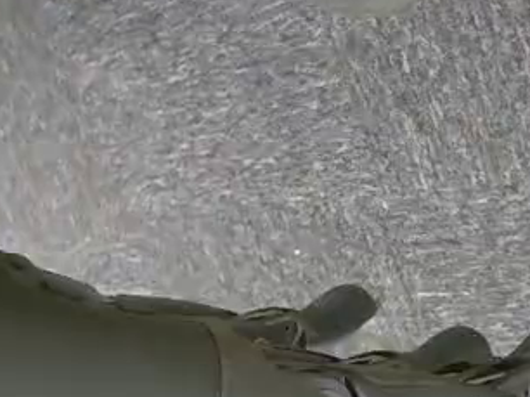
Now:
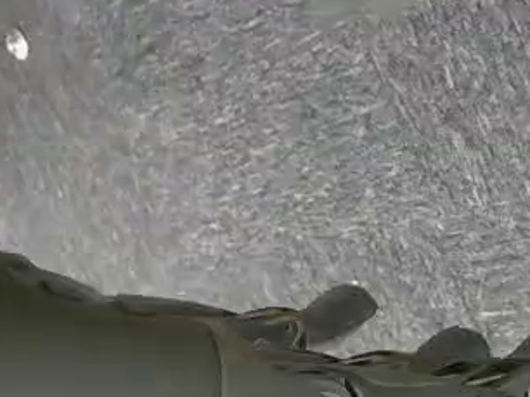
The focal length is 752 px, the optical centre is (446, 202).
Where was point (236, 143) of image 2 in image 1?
[188, 102]
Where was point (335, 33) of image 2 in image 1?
[296, 6]
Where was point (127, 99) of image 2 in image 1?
[78, 46]
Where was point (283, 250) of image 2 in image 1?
[227, 213]
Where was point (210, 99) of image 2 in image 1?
[165, 56]
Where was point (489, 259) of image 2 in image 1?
[429, 241]
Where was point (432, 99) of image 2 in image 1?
[387, 81]
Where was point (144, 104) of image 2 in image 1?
[96, 53]
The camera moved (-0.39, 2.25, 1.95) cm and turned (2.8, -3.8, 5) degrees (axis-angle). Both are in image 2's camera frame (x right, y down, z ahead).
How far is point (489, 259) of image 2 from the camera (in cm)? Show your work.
In image 1: (429, 241)
Lens distortion: small
Without the rotation = (429, 241) rotated by (-2.8, 3.8, -5) degrees = (484, 277)
Parallax in y = 277 - 259 = 18 px
Pixels from centre = 277 - 202 = 75 px
Depth = (focal length * move down - pixels from centre * move ahead) / parallax = (752 * 2.25 - 75 * 1.95) / 18 = (1692 - 146.25) / 18 = 1545.75 / 18 = 85.9 cm
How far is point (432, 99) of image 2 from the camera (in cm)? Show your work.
In image 1: (387, 81)
Lens distortion: small
Without the rotation = (387, 81) rotated by (-2.8, 3.8, -5) degrees = (429, 122)
Parallax in y = 122 - 99 = 23 px
Pixels from centre = 122 - 202 = -80 px
Depth = (focal length * move down - pixels from centre * move ahead) / parallax = (752 * 2.25 - (-80) * 1.95) / 23 = (1692 - (-156)) / 23 = 1848 / 23 = 80.3 cm
